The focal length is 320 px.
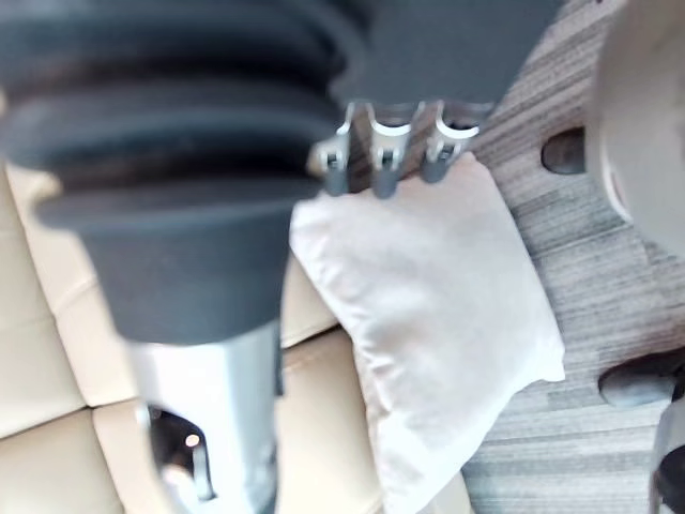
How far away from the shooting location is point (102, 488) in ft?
2.380

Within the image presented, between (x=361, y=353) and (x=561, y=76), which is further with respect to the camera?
(x=561, y=76)

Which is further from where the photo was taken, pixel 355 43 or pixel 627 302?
pixel 627 302

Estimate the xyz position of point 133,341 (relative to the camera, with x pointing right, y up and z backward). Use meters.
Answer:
(-0.041, -0.015, -0.067)

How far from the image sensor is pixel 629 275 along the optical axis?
49.0 cm

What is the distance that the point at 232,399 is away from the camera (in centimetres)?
7.2

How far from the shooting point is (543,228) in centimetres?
53.4

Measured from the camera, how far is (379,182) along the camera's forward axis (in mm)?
187

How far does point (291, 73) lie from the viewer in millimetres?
56

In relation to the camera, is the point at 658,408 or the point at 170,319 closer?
the point at 170,319

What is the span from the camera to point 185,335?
0.206ft

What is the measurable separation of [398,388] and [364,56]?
30.9 cm

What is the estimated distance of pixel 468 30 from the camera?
6.9 cm

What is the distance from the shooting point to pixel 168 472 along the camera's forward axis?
77 mm

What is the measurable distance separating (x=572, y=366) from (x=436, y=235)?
37.9cm

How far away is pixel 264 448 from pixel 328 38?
0.093 m

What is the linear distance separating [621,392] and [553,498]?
0.839 feet

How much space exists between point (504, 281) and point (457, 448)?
24.3cm

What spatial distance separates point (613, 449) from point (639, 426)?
60 mm

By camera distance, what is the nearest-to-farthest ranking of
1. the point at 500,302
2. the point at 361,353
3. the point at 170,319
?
the point at 170,319
the point at 361,353
the point at 500,302

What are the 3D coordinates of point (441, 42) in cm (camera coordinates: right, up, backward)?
(2.4, 4.9, -7.0)

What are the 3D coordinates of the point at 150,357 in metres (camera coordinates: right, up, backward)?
(-0.038, -0.019, -0.067)

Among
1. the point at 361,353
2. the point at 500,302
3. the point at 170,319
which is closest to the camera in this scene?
the point at 170,319
